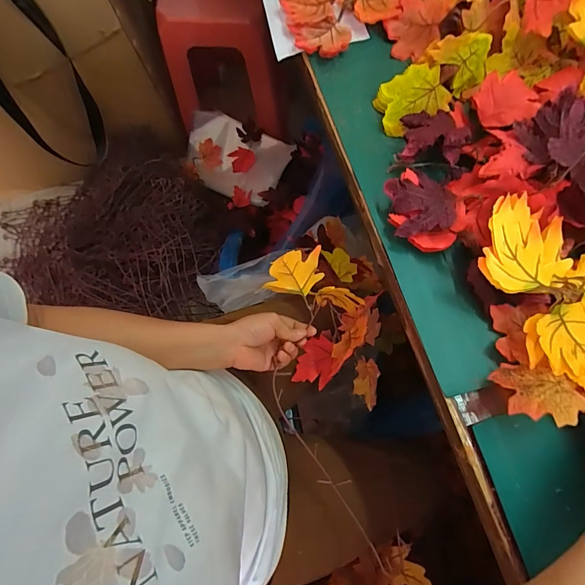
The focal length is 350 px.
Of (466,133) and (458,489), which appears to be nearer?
(466,133)

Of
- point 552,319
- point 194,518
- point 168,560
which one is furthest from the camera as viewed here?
point 552,319

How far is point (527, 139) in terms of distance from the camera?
39.6 cm

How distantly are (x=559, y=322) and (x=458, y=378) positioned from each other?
11.4cm

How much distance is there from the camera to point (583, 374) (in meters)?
0.32

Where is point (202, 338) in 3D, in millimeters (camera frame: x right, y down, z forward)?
(-107, 57, 430)

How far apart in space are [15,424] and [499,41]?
67.6cm

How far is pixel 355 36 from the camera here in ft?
1.73

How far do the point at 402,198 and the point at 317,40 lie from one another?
289mm

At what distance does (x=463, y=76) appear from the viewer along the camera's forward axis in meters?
0.46

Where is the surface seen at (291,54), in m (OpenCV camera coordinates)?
(0.001, -0.347, 0.536)

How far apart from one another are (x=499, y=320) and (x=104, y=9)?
3.360 feet

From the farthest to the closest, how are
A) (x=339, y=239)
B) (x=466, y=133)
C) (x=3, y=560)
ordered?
(x=339, y=239) → (x=466, y=133) → (x=3, y=560)

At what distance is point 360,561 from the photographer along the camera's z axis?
586 mm

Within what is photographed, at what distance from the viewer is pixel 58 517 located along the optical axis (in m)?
0.20

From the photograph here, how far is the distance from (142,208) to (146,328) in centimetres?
78.9

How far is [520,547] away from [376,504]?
27.1 cm

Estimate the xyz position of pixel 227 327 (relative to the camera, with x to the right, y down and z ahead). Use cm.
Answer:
(-7.8, 4.5, 43.8)

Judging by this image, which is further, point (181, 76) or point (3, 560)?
point (181, 76)

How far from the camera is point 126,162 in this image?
109.3 centimetres

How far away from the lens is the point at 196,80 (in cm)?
153.7

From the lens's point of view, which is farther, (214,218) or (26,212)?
(26,212)

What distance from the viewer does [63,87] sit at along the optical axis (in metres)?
0.92
